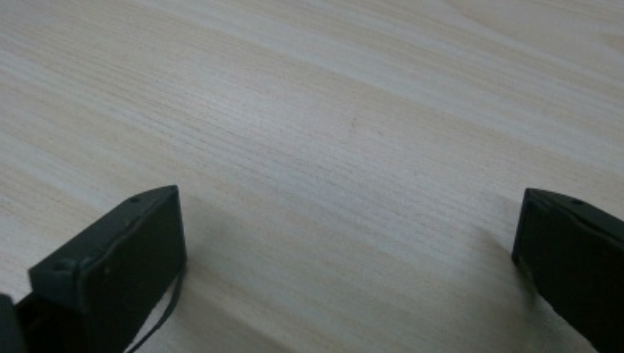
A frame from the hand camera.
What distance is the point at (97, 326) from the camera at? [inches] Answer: 2.2 in
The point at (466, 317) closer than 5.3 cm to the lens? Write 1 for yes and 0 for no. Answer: 0
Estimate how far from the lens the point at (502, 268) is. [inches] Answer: 3.8 in
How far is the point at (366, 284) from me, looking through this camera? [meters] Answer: 0.095 m
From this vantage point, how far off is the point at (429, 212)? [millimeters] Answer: 104 mm
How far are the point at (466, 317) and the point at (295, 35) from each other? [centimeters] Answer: 11.7 cm
